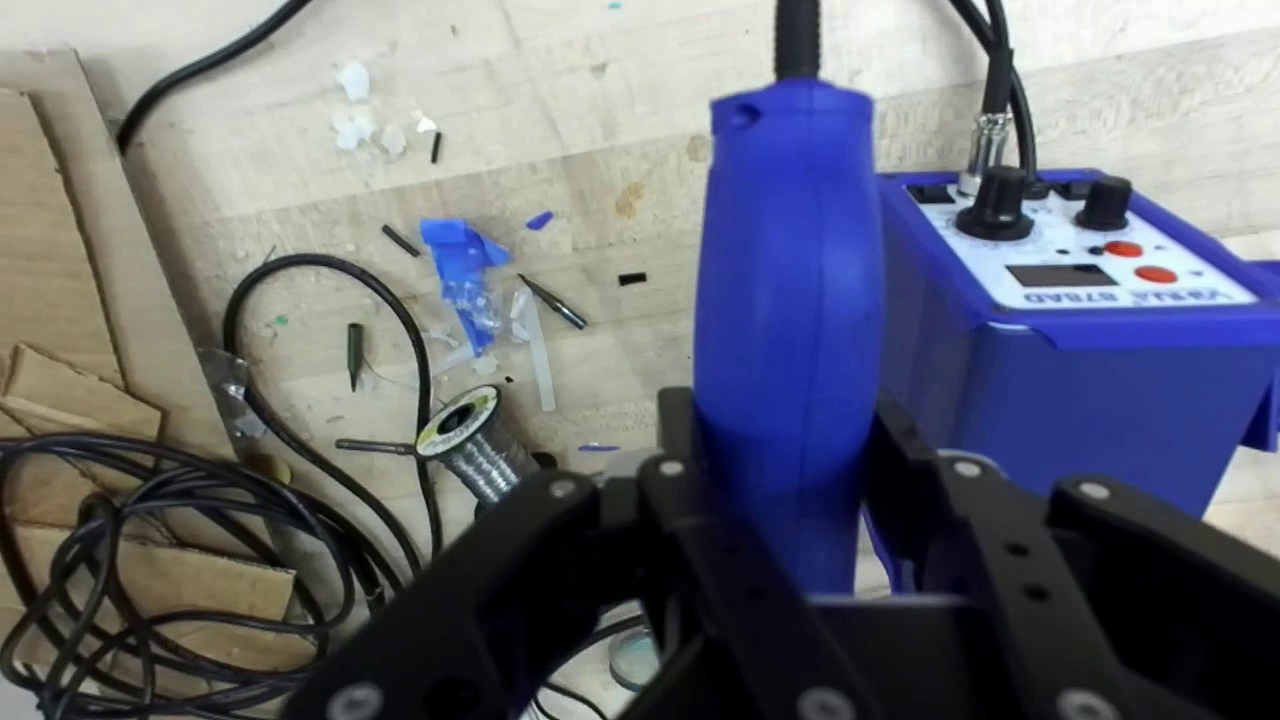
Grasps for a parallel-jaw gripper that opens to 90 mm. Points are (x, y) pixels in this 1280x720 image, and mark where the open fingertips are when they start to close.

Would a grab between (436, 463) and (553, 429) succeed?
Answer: Yes

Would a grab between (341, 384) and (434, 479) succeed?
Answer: No

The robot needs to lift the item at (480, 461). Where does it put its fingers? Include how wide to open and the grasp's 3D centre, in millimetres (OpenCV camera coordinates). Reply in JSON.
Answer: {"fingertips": [[443, 383], [521, 481]], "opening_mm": 74, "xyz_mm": [-85, 39, 391]}

